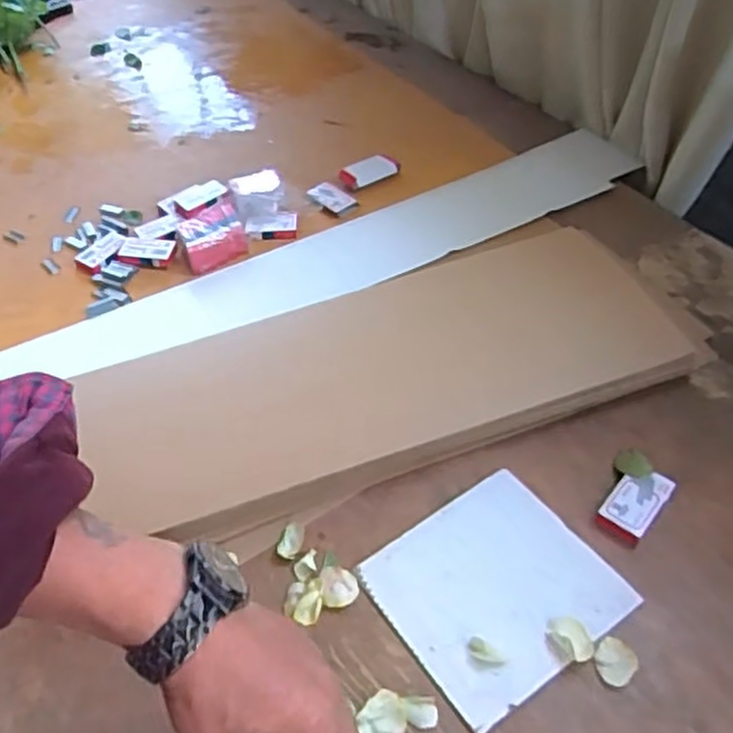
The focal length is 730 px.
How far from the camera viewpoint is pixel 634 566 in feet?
2.07

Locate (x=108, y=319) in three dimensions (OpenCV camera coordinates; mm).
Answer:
(-313, -57, 851)

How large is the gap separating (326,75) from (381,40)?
0.17m

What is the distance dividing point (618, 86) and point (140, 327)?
2.403ft

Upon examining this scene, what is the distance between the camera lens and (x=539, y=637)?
0.59m

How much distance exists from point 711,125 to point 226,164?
64.3 centimetres

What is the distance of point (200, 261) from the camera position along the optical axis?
88.5cm

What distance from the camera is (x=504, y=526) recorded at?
0.66 metres

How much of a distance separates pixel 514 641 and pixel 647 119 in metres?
0.70

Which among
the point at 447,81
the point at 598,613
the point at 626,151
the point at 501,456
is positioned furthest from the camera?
the point at 447,81

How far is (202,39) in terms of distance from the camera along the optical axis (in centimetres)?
134.6

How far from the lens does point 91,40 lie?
4.480 feet

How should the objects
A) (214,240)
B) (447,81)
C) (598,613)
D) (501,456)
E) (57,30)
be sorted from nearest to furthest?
(598,613) < (501,456) < (214,240) < (447,81) < (57,30)

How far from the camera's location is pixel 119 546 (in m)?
0.36

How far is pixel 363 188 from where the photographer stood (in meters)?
0.99

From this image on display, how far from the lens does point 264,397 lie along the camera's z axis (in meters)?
0.69

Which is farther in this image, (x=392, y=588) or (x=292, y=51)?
(x=292, y=51)

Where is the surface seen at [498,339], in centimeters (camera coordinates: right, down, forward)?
(13.0, -3.0, 74.3)

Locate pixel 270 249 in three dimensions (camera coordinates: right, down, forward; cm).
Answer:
(-12.5, -15.2, 91.4)

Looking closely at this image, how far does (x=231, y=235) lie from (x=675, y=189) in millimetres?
569

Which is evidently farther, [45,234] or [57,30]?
[57,30]

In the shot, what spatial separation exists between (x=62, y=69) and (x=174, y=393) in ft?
2.94
